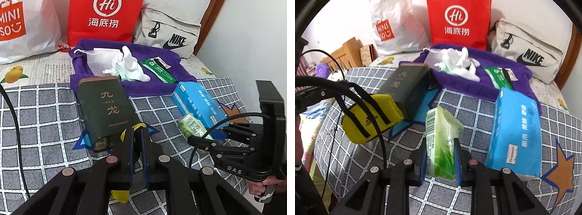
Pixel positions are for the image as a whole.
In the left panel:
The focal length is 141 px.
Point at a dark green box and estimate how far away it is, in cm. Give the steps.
Position in the image: (106, 108)
Edge pixels: (83, 118), (131, 102)
Apparent size = √((131 − 83)² + (118 − 102)²) = 51 px
Physical size ≈ 8.4 cm
Depth = focal length × physical size / apparent size = 141 × 8.4 / 51 = 23.2 cm
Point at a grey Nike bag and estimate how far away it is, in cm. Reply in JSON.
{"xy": [168, 33], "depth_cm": 49.2}
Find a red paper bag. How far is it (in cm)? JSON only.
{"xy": [106, 5], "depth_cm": 35.2}
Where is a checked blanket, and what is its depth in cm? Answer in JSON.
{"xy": [24, 120], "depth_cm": 19.9}
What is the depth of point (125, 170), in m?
0.073
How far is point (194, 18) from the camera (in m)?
0.687
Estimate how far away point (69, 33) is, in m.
0.382
